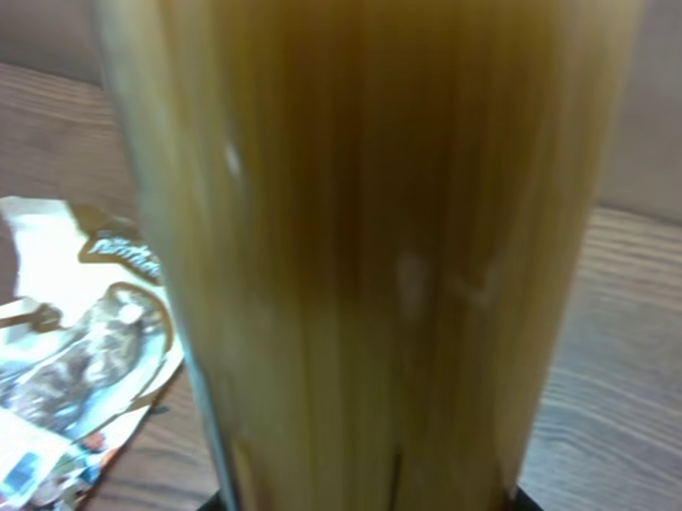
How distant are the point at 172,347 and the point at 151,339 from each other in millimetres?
14

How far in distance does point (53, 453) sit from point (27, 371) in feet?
0.166

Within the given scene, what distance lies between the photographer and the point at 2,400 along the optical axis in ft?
0.902

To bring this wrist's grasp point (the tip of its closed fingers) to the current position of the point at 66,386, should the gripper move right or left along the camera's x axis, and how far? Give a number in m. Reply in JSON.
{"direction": "left", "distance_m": 0.169}

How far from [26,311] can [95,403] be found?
7.6cm

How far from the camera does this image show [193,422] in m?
0.295

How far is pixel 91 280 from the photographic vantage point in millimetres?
311

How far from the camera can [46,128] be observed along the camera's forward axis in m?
0.433

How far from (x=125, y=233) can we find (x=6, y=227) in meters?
0.126

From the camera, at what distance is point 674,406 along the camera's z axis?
260 mm

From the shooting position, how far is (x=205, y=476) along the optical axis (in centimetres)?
27.9

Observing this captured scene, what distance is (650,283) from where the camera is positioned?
0.970 feet

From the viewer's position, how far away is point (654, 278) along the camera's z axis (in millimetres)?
297

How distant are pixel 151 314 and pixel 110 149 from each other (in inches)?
7.37

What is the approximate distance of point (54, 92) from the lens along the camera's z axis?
454 millimetres

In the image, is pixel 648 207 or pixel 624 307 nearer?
pixel 624 307

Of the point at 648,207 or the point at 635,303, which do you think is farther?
the point at 648,207

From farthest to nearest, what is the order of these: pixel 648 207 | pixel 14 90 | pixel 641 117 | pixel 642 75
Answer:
pixel 14 90
pixel 648 207
pixel 641 117
pixel 642 75

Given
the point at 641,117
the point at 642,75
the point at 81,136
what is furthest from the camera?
the point at 81,136

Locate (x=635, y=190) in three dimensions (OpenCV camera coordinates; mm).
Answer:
(210, -46, 314)

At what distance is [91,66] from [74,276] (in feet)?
0.786

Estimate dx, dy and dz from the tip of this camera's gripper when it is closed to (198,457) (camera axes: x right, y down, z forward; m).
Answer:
(-0.092, 0.089, 0.190)

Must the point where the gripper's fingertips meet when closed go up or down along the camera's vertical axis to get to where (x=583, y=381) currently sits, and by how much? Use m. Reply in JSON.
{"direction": "down", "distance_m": 0.043}

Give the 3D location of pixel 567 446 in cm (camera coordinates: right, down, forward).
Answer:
(13.2, 11.1, 25.9)

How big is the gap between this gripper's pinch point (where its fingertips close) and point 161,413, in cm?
24.6

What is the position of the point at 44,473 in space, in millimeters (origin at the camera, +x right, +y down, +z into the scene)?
(-167, 123, 269)

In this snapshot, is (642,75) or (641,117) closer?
(642,75)
